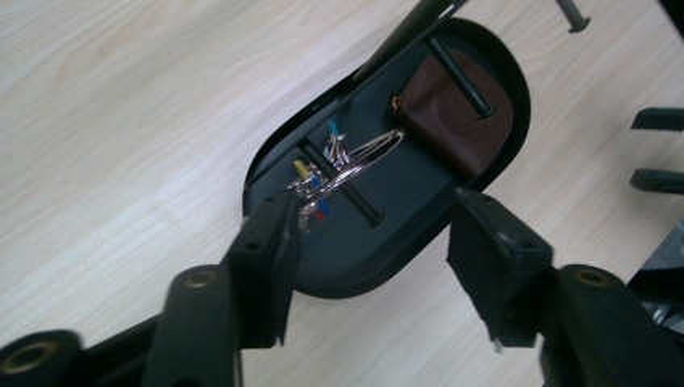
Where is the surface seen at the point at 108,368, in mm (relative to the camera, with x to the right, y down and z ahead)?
(-41, 30, 60)

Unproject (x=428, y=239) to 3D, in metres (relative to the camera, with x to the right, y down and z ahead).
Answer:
(0.079, 0.042, 0.321)

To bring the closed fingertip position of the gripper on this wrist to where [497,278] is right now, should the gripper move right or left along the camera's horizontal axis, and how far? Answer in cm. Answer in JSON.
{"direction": "right", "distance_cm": 2.4}

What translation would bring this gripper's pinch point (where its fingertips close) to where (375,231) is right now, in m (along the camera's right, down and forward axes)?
(0.020, 0.026, 0.202)

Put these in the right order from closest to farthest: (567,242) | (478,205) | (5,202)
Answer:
(478,205) → (5,202) → (567,242)

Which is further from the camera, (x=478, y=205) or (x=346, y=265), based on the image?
(x=346, y=265)

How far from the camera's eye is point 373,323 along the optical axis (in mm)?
312

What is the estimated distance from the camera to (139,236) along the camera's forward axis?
0.271 m

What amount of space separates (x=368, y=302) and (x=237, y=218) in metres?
0.136

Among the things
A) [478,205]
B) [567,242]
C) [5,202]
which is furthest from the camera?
[567,242]

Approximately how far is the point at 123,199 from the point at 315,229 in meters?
0.152

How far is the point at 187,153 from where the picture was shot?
0.925 ft

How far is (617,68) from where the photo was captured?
39.5 cm

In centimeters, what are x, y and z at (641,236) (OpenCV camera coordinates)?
(33.6, 4.8, 39.0)

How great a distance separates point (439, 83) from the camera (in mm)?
300

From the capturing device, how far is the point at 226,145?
28.9 centimetres

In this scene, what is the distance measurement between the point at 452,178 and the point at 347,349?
0.184 metres

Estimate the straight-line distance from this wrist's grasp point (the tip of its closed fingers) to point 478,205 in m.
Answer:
0.035

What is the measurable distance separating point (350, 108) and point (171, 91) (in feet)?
0.489

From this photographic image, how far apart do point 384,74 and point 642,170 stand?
24.2 cm

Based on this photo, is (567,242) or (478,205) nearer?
(478,205)

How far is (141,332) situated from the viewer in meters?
0.063

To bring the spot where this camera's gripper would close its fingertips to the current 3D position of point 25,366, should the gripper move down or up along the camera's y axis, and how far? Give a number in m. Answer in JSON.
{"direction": "down", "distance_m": 0.018}

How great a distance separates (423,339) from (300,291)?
0.130 metres

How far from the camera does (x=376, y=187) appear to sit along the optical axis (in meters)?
0.317

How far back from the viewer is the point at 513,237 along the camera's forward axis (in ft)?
0.243

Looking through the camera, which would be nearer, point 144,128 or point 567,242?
point 144,128
